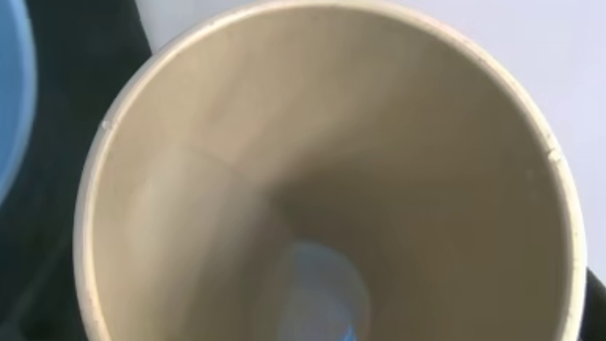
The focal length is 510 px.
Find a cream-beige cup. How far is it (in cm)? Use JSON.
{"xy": [328, 233], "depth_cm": 14.1}
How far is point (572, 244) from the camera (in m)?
0.072
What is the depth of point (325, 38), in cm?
8.8
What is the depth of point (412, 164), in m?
0.106
